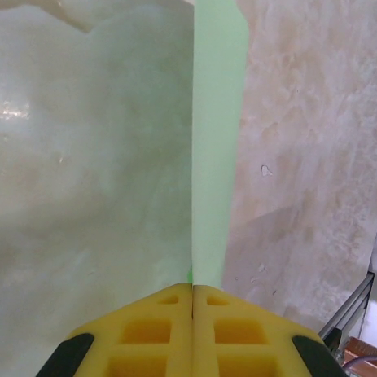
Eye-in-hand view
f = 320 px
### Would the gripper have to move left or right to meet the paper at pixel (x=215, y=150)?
right

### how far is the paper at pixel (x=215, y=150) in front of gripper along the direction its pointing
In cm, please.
8.0 centimeters

